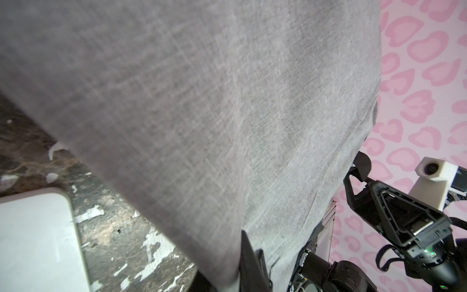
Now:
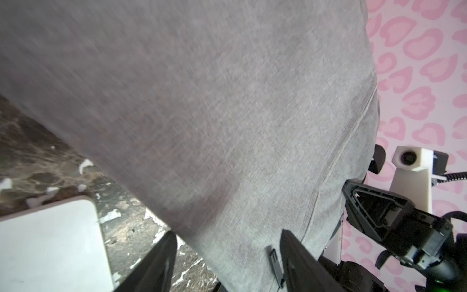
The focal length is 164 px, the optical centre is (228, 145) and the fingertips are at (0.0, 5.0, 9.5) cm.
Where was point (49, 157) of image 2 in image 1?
[4, 135]
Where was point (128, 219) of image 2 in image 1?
[113, 218]
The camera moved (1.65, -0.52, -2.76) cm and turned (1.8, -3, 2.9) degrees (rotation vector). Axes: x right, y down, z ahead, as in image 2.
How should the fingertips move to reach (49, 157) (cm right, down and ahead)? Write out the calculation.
Match in image 1: (4, 135)
Lens distortion: small
Without the rotation = (4, 135) rotated by (-1.8, 3, -2.9) degrees = (27, 151)
Disparity in x = 27 − 49 = -22 px
Pixels from centre = 27 − 228 = -201 px
Depth = (focal length × move right − pixels from centre × move ahead) ÷ disparity = (164 × 1.65 − (-201) × (-2.76)) ÷ (-22) = (270.6 − 554.76) ÷ (-22) = -284.16 ÷ (-22) = 12.9 cm
Right of the camera = (x − centre x) × depth ÷ focal length = (49 − 228) × 12.9 ÷ 164 = -14.1 cm
Down from the camera = (y − centre y) × depth ÷ focal length = (157 − 145) × 12.9 ÷ 164 = 0.9 cm
Offset = (right, down, depth) − fingertips = (-14.1, 0.9, 12.9) − (0.0, 5.0, 9.5) = (-14.1, -4.1, 3.4) cm
Between the fingers? no
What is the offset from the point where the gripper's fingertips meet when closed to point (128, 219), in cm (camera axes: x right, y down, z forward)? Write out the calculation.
Match in image 1: (113, 218)
Lens distortion: small
Without the rotation = (113, 218) rotated by (-1.8, 3, -2.9) degrees = (128, 227)
Disparity in y = 227 − 219 = 8 px, too small to triangulate
Estimated depth ≈ 16.8 cm
Right of the camera ≈ -10.3 cm
Down from the camera ≈ 7.2 cm
Offset = (right, down, depth) − fingertips = (-10.3, 7.2, 16.8) − (0.0, 5.0, 9.5) = (-10.3, 2.2, 7.3) cm
Between the fingers? no
